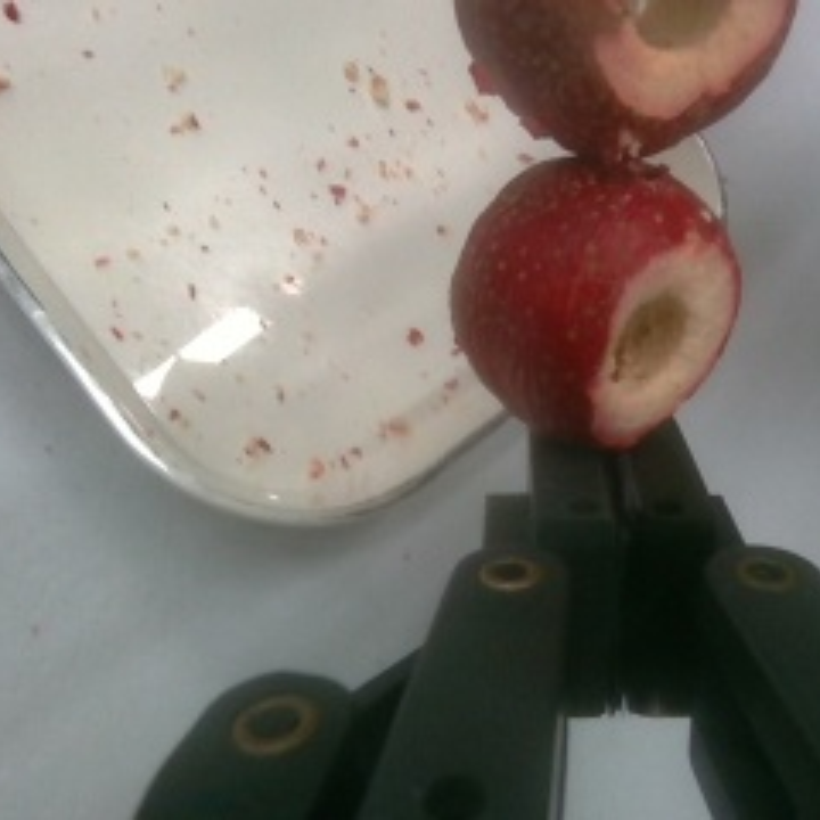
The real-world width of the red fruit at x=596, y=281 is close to 1.3 inches.
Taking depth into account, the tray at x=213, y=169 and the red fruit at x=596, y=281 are 3.5 inches apart.
